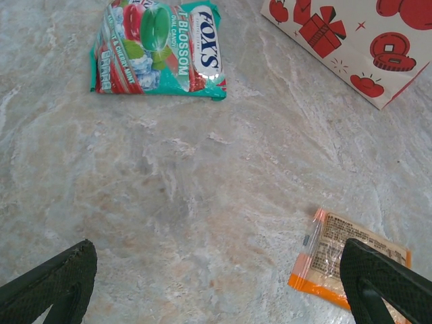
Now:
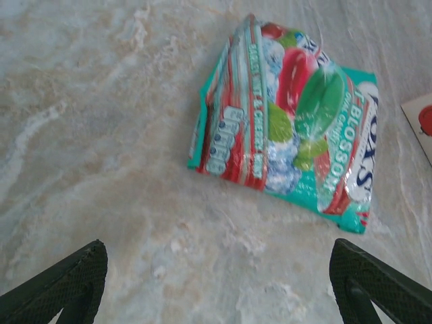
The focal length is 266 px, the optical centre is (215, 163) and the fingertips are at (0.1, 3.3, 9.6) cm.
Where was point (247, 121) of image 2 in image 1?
[113, 54]
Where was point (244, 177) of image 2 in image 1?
[125, 86]
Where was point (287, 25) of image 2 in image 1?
out of view
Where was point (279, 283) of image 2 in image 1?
[171, 139]
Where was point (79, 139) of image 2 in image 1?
[31, 99]
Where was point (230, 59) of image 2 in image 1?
[101, 29]
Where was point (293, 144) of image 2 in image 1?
[147, 57]
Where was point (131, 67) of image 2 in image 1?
[51, 57]
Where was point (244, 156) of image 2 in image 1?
[118, 73]
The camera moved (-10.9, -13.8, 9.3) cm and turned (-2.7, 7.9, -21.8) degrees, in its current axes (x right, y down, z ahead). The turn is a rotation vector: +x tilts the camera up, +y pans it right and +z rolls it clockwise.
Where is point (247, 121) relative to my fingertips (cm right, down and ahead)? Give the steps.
Match in image 1: (113, 54)
Lens distortion: small
Corrected for the turn = (113, 54) rotated by (2.7, -7.9, 21.8) degrees = (122, -7)
Disparity in y = -7 − 121 = -128 px
Pixels from centre = -7 − 163 = -170 px
Depth = (focal length × move down − pixels from centre × move ahead) ÷ disparity = (266 × (-13.8) − (-170) × 9.3) ÷ (-128) = (-3670.8 − (-1581)) ÷ (-128) = -2089.8 ÷ (-128) = 16.3 cm
Right of the camera = (x − centre x) × depth ÷ focal length = (247 − 215) × 16.3 ÷ 266 = 2.0 cm
Down from the camera = (y − centre y) × depth ÷ focal length = (121 − 163) × 16.3 ÷ 266 = -2.6 cm
From the fingertips = (right, down, depth) − fingertips = (2.0, -2.6, 16.3) − (0.1, 3.3, 9.6) = (1.9, -5.9, 6.7) cm
Between the fingers? no
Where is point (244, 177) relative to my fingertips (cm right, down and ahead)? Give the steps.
Match in image 1: (125, 86)
Lens distortion: small
Corrected for the turn = (125, 86) rotated by (2.7, -7.9, 21.8) degrees = (122, 31)
Disparity in y = 31 − 177 = -146 px
Pixels from centre = 31 − 163 = -132 px
Depth = (focal length × move down − pixels from centre × move ahead) ÷ disparity = (266 × (-13.8) − (-132) × 9.3) ÷ (-146) = (-3670.8 − (-1227.6)) ÷ (-146) = -2443.2 ÷ (-146) = 16.7 cm
Right of the camera = (x − centre x) × depth ÷ focal length = (244 − 215) × 16.7 ÷ 266 = 1.8 cm
Down from the camera = (y − centre y) × depth ÷ focal length = (177 − 163) × 16.7 ÷ 266 = 0.9 cm
From the fingertips = (right, down, depth) − fingertips = (1.8, 0.9, 16.7) − (0.1, 3.3, 9.6) = (1.7, -2.4, 7.1) cm
Between the fingers? no
